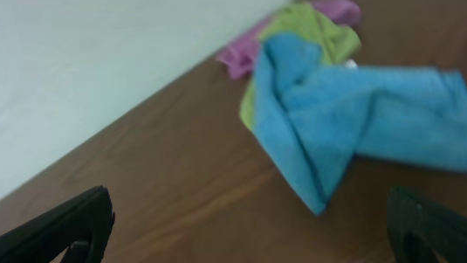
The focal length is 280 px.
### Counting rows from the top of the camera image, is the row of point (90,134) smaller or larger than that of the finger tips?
smaller

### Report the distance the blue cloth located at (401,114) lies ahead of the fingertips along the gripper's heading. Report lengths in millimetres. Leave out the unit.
167

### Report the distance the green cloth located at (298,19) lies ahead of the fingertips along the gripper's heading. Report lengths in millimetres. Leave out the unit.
310

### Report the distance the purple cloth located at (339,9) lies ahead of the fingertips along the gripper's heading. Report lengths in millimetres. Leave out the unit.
357

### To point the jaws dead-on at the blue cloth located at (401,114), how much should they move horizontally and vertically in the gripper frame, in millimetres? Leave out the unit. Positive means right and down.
147, 48

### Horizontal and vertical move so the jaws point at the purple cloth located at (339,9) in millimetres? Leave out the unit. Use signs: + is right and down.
134, -27

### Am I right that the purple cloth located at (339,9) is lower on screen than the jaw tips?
no

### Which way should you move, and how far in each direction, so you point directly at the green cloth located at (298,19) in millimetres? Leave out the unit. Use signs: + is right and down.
68, -19

